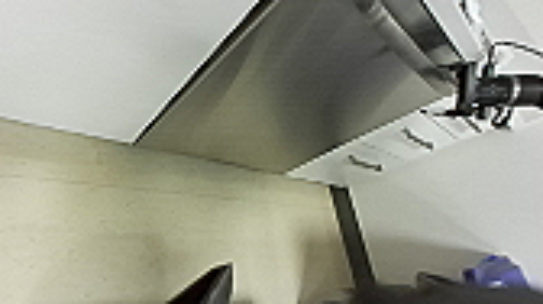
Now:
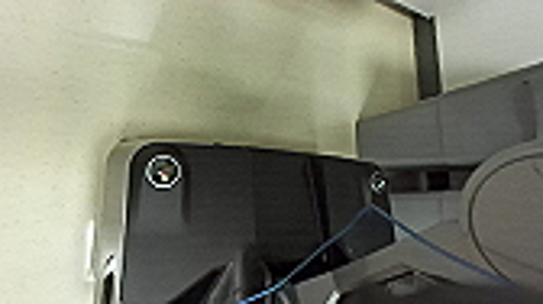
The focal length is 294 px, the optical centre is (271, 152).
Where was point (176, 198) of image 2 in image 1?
out of view
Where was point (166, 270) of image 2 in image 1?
out of view
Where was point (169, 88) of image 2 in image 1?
[86, 268]
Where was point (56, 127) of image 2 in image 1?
out of view
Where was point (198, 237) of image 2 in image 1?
out of view
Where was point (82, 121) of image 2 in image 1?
out of view
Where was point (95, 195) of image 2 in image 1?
out of view
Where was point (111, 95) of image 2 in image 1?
[10, 291]
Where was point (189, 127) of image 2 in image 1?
out of view
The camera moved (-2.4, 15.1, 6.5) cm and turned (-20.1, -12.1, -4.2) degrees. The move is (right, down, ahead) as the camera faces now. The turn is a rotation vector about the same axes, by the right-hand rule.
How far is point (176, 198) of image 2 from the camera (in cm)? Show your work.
In image 1: out of view, so can't triangulate
Depth by eye ~ 49.5 cm
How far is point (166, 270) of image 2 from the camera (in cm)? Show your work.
In image 1: out of view, so can't triangulate
Depth by eye ~ 46.7 cm
